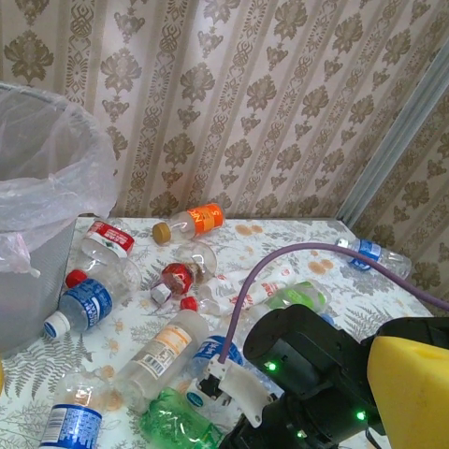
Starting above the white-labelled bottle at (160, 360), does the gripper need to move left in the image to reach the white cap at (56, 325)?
Yes.
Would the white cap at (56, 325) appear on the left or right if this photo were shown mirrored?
Right.
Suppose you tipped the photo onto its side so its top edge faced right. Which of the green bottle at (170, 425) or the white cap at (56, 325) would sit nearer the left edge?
The green bottle.
